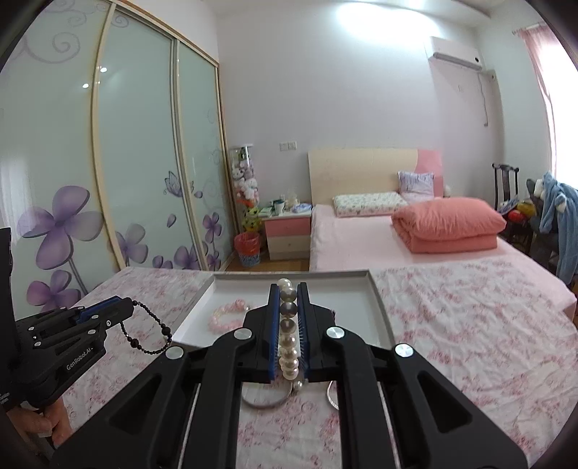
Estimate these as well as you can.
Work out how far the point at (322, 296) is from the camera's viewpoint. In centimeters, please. 40.3 cm
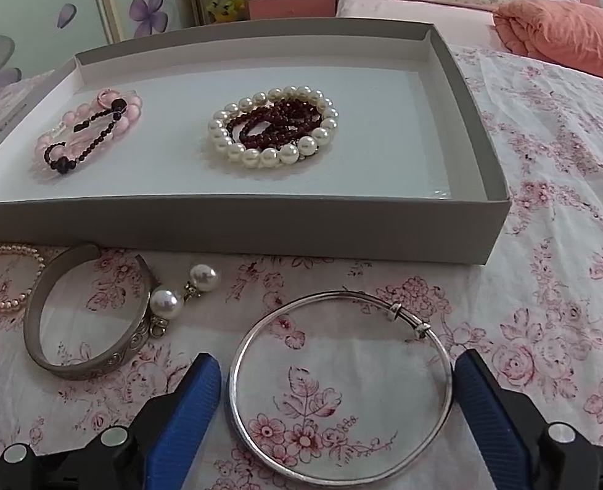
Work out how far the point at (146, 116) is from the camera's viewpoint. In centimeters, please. 24.1 cm
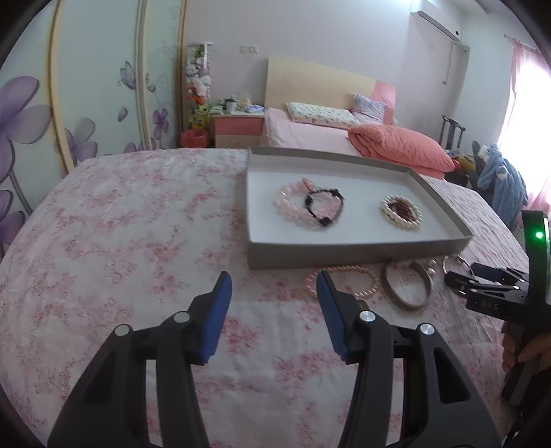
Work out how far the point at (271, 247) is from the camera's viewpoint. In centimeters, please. 16.9 cm
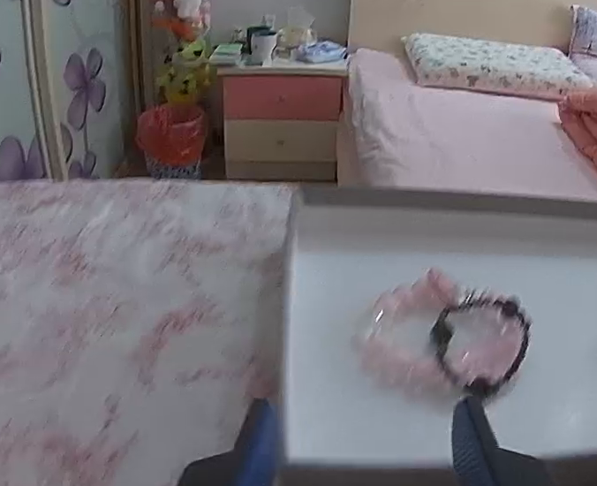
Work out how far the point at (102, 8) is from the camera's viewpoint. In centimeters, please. 174.9 cm
